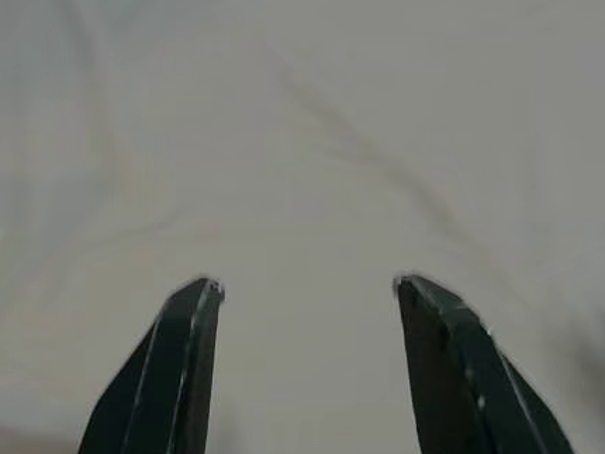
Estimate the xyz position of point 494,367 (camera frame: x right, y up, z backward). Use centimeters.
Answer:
(2.6, -1.9, -8.1)

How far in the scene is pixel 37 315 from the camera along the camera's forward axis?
16.10 inches

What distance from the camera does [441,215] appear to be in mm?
461

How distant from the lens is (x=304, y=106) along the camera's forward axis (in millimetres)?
531

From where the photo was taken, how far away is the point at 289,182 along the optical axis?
0.482 m

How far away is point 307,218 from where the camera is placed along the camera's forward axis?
0.462m

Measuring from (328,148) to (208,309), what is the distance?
41.9 centimetres

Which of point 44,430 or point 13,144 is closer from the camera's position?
point 44,430

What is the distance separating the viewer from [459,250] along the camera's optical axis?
1.452ft

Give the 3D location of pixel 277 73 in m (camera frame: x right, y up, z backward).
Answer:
(-0.026, 0.151, -0.556)

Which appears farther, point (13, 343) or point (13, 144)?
point (13, 144)

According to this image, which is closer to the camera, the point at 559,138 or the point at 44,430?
the point at 44,430

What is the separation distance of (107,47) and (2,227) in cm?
23.4

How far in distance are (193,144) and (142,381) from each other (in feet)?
1.455

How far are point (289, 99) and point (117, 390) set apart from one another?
48.2 centimetres

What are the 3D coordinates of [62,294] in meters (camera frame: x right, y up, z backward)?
(-0.180, -0.051, -0.418)

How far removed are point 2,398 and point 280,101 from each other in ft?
1.100

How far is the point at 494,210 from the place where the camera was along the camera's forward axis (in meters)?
0.464

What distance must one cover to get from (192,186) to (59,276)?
12.7 centimetres

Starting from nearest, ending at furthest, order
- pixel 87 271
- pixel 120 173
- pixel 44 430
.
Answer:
pixel 44 430, pixel 87 271, pixel 120 173

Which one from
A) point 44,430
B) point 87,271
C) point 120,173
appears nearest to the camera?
point 44,430

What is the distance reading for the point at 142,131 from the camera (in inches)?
20.07

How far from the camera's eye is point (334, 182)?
483mm
